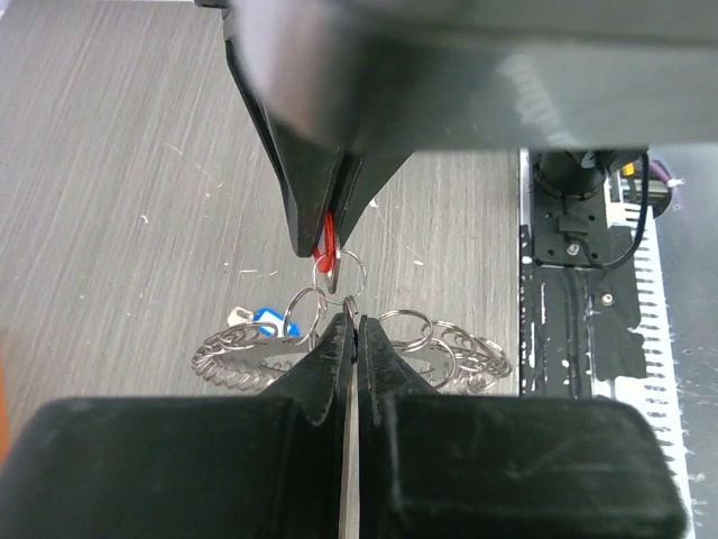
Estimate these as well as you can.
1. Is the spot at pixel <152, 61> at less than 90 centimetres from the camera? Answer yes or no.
yes
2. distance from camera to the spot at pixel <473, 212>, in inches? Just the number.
17.7
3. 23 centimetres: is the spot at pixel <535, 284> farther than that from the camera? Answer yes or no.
yes
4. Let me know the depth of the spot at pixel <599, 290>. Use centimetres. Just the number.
40.7
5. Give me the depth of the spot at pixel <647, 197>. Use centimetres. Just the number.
42.9
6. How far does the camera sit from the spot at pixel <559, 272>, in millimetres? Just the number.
420
